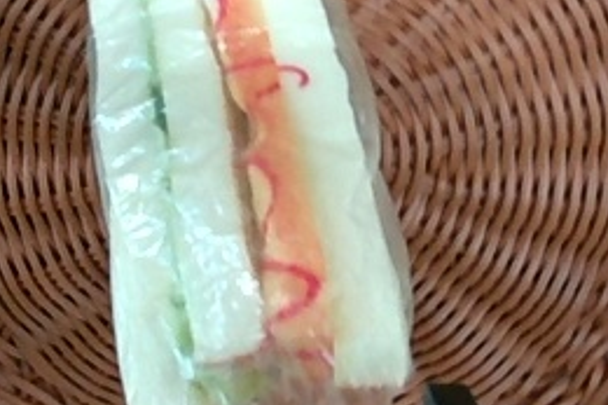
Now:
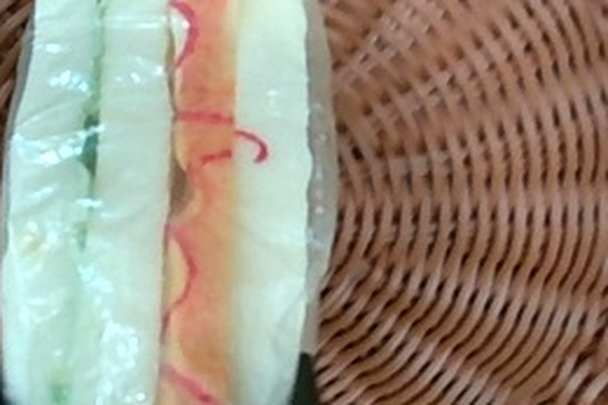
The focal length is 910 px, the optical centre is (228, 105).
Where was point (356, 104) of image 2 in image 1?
[380, 37]
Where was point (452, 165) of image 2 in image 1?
[481, 71]
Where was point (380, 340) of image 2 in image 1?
[462, 245]
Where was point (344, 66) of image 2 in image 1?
[361, 7]
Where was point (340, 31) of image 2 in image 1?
out of view
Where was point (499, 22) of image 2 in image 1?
out of view
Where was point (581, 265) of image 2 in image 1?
out of view
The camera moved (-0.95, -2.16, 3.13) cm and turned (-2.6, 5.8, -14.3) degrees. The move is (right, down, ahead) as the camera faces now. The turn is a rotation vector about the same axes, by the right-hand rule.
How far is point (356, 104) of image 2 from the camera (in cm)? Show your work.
In image 1: (380, 37)
Lens distortion: small
With the camera's turn undone = (380, 37) rotated by (2.6, -5.8, 14.3) degrees = (305, 25)
Disparity in y = 25 - 104 = -79 px
Pixels from centre = 25 - 105 = -80 px
Depth = (focal length * move down - pixels from centre * move ahead) / disparity = (910 * (-2.16) - (-80) * 3.13) / (-79) = (-1965.6 - (-250.4)) / (-79) = -1715.2 / (-79) = 21.7 cm
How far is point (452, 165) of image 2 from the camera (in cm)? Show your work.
In image 1: (481, 71)
Lens distortion: small
With the camera's turn undone = (481, 71) rotated by (2.6, -5.8, 14.3) degrees = (391, 82)
Disparity in y = 82 - 165 = -83 px
Pixels from centre = 82 - 105 = -23 px
Depth = (focal length * move down - pixels from centre * move ahead) / disparity = (910 * (-2.16) - (-23) * 3.13) / (-83) = (-1965.6 - (-71.99)) / (-83) = -1893.61 / (-83) = 22.8 cm
